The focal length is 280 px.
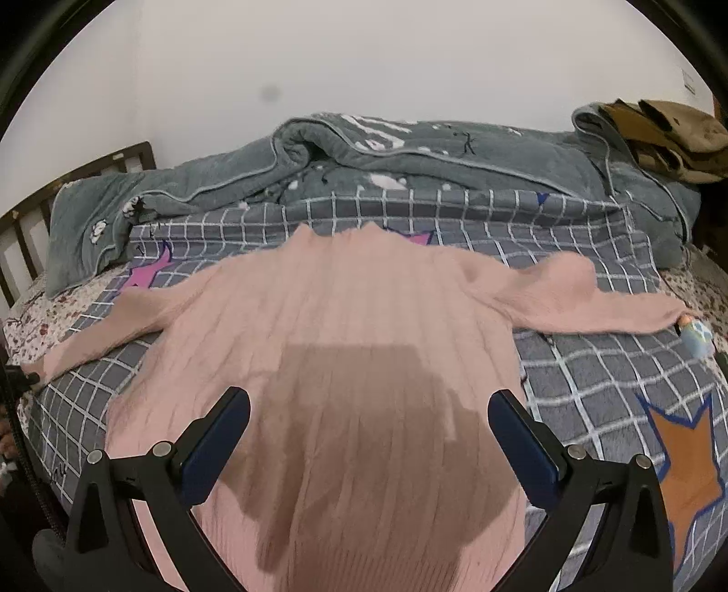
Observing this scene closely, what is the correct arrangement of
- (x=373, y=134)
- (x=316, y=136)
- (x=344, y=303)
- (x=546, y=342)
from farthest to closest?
(x=373, y=134), (x=316, y=136), (x=344, y=303), (x=546, y=342)

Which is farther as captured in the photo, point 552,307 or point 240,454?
point 552,307

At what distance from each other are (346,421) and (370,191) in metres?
0.368

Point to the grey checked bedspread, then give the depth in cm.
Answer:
(591, 364), 18.1 cm

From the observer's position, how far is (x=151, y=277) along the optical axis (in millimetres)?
380

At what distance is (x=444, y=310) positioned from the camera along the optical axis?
26.3cm

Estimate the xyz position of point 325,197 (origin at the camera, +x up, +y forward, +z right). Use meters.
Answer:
(0.184, 0.431, -0.073)

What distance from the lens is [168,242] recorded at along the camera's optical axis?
44.6cm

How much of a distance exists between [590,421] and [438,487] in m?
0.123

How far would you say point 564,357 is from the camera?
196 millimetres

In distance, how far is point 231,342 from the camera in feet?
0.784

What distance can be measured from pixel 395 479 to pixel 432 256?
0.287m

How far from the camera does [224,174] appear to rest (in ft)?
1.566

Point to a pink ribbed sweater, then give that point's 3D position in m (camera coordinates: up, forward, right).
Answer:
(355, 328), at (-0.016, 0.249, -0.013)

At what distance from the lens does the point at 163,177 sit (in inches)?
20.54

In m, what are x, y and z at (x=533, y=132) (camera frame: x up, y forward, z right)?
(0.487, 0.559, 0.449)

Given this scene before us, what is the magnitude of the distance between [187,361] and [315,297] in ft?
0.490

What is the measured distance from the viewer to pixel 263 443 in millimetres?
151

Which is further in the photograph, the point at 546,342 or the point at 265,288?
the point at 265,288

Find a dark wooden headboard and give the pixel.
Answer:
(26,244)

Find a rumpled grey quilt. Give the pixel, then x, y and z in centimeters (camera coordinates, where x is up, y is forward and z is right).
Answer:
(409, 159), at (25.8, 42.9, 6.8)
